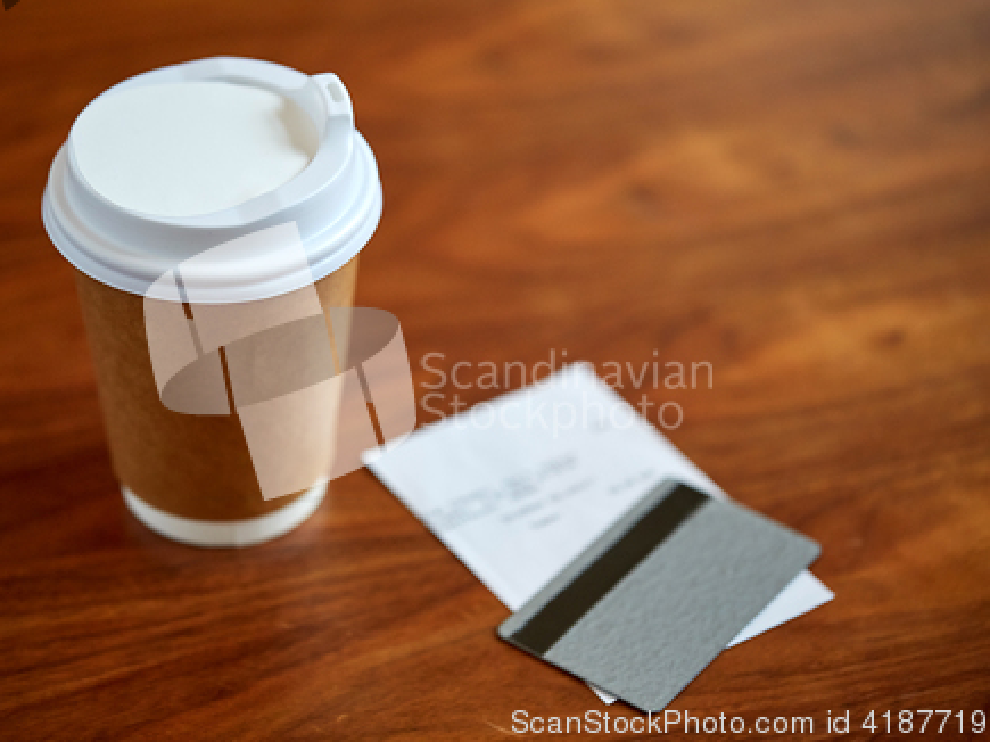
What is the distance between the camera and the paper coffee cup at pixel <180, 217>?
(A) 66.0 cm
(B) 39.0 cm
(B)
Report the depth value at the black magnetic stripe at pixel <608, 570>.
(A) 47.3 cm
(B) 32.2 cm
(A)
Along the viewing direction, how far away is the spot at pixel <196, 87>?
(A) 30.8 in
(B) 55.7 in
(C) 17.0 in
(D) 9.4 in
(C)
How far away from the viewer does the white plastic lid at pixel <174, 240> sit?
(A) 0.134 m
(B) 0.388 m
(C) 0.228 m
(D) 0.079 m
(B)
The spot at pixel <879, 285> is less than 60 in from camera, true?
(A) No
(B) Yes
(B)
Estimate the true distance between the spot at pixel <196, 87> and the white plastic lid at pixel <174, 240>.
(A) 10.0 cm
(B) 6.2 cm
(B)
